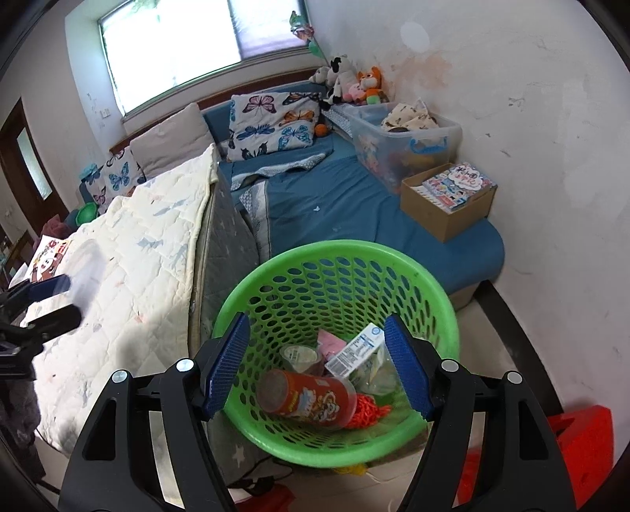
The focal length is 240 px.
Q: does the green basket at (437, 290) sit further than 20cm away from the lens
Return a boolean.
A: True
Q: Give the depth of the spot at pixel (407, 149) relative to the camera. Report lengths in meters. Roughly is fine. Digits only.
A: 0.69
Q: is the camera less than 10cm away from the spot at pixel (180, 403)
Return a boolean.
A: True
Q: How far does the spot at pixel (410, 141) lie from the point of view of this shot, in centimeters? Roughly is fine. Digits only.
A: 66
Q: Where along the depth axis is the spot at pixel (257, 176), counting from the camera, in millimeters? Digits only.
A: 1129
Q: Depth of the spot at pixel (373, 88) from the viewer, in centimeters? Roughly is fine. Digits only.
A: 105
